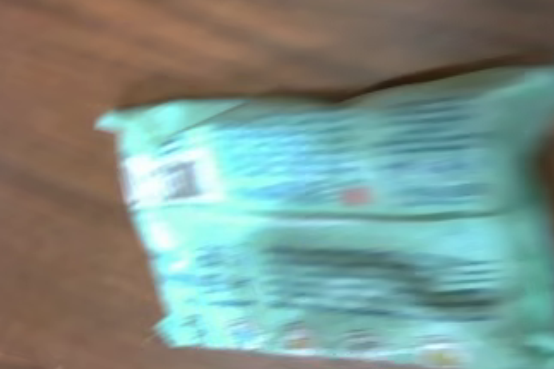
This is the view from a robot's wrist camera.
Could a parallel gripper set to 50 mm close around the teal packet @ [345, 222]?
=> no
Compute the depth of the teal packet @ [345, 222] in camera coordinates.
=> It's roughly 152 mm from the lens.
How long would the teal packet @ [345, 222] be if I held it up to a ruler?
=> About 122 mm.
